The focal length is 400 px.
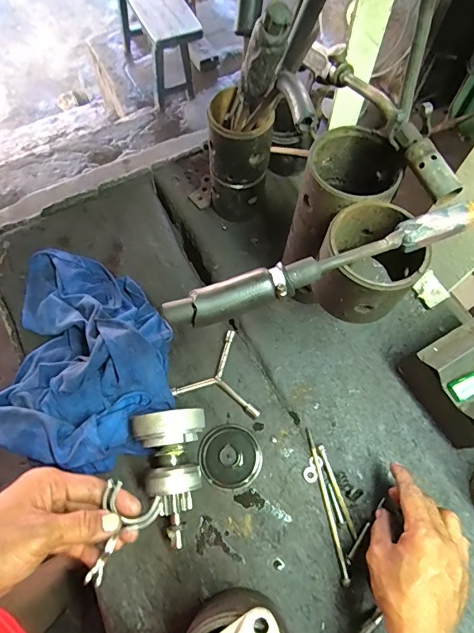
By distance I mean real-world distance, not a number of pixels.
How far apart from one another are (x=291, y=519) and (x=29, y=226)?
1.838 ft

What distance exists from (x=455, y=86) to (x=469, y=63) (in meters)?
0.143

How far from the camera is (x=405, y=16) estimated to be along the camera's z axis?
1.493 metres

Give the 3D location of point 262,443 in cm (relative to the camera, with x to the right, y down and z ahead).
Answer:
(3.2, 15.8, 50.3)

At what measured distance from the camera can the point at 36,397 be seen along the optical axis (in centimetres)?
49.2

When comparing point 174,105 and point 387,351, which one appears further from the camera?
point 174,105

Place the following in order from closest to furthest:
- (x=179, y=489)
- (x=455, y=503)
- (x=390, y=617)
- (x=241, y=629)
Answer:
(x=241, y=629) < (x=390, y=617) < (x=179, y=489) < (x=455, y=503)

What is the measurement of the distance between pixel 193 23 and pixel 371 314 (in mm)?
2021

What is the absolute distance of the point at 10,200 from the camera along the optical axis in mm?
2006

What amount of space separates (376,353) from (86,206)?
1.620 ft

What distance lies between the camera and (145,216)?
0.635m

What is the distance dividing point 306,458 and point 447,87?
196.3cm

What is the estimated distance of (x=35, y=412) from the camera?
0.464m

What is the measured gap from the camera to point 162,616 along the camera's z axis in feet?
1.431

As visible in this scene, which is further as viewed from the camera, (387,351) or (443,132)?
(443,132)

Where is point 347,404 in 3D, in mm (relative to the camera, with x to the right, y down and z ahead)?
(142, 113, 519)

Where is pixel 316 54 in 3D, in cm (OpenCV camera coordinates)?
(9.1, -30.0, 46.5)

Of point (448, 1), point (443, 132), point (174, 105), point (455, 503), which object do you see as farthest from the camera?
point (174, 105)

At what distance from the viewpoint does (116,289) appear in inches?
23.08

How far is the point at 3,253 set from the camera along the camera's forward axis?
1.993 ft

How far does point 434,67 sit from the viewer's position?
175.0cm

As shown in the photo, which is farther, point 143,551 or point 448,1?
point 448,1

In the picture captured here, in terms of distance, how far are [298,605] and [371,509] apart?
5.11 inches
